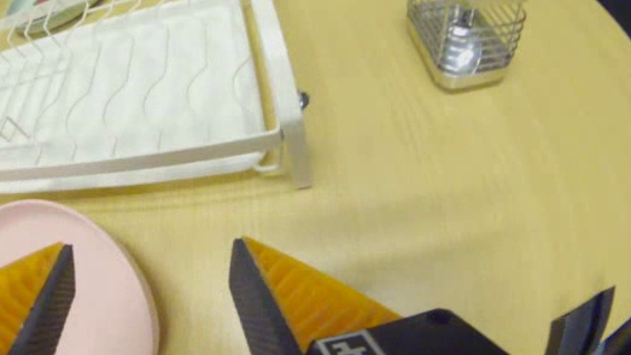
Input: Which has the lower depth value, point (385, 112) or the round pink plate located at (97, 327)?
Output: The round pink plate located at (97, 327).
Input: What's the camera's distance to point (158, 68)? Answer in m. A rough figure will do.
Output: 0.33 m.
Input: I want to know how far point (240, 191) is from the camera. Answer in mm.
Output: 273 mm.
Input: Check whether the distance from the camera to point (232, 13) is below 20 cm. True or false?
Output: False.
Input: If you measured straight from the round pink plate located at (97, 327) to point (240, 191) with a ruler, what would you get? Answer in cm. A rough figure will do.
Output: 15 cm.
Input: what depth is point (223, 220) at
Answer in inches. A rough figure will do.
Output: 10 in.
